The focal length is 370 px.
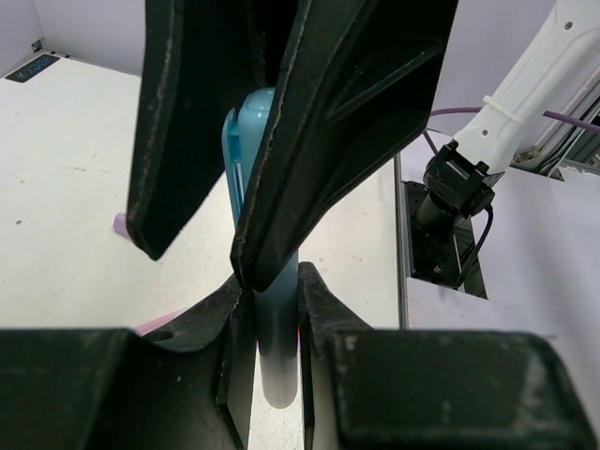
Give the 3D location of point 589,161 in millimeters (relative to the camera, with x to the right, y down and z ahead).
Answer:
(630, -142, 774)

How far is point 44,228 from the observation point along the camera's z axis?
0.44 m

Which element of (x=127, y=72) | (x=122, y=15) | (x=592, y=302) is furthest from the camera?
(x=127, y=72)

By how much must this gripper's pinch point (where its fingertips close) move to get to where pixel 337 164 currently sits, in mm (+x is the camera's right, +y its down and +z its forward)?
(17, -33, -54)

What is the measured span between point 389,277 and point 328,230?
107 mm

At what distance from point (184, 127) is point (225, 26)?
0.085ft

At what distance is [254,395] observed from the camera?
0.289 ft

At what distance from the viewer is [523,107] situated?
1.278 ft

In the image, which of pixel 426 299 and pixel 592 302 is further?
pixel 592 302

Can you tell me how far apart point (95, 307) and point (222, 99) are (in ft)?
1.24

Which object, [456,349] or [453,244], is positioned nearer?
[456,349]

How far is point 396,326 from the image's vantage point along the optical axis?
44.6 centimetres

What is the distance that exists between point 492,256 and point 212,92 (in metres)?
0.59

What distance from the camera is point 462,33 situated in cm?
62.4

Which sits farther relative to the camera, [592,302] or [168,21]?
[592,302]

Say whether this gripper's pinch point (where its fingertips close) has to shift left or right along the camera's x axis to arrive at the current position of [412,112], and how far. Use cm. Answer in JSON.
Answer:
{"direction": "right", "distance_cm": 4.1}

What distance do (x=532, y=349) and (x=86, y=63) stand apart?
851 millimetres

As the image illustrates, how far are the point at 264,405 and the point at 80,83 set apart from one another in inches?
24.73

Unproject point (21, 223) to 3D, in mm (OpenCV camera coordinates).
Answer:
(-329, -6, 441)

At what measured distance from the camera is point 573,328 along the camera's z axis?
0.50 m

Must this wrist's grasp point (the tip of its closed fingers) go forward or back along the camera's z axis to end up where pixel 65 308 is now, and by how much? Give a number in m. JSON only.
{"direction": "forward", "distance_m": 0.235}

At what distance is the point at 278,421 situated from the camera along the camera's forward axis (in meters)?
0.35

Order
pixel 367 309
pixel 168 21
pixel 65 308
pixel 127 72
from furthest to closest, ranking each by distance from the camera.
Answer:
pixel 127 72 → pixel 367 309 → pixel 65 308 → pixel 168 21

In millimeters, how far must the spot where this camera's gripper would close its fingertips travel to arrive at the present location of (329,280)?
330

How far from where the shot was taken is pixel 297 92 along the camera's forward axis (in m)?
0.07

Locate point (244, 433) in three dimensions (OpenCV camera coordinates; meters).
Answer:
(-0.010, 0.043, 0.077)

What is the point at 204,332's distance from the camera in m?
0.08
